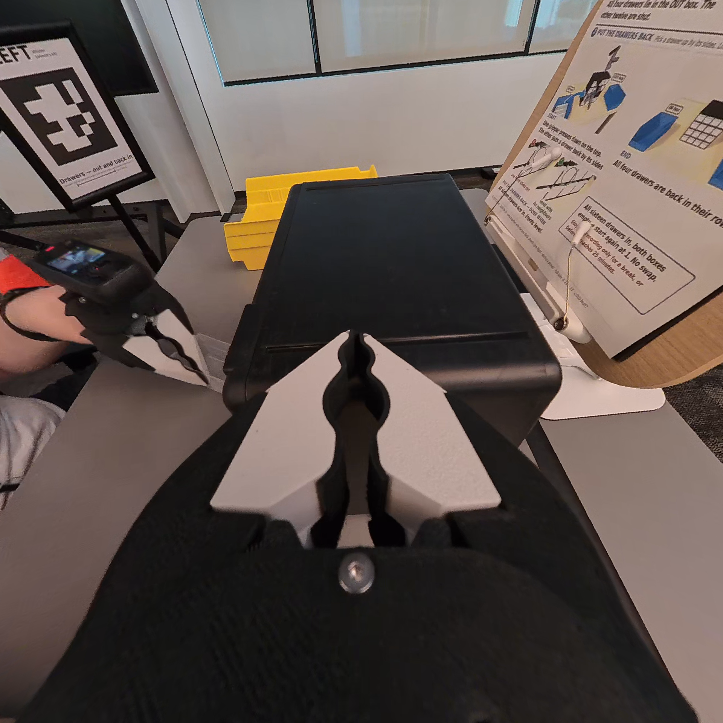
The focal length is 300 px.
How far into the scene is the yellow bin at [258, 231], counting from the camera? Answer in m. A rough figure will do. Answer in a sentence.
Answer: The yellow bin at [258, 231] lies at roughly 0.53 m from the camera.
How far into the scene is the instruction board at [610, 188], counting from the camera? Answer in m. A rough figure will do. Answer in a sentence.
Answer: The instruction board at [610, 188] lies at roughly 0.25 m from the camera.
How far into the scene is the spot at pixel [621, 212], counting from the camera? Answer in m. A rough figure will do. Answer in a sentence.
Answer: The spot at pixel [621, 212] lies at roughly 0.24 m from the camera.
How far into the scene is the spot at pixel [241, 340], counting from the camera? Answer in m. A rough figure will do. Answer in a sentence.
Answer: The spot at pixel [241, 340] lies at roughly 0.16 m from the camera.
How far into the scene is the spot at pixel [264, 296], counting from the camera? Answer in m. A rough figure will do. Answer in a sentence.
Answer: The spot at pixel [264, 296] lies at roughly 0.19 m from the camera.
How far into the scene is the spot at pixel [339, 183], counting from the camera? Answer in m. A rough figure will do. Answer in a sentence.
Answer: The spot at pixel [339, 183] lies at roughly 0.30 m from the camera.
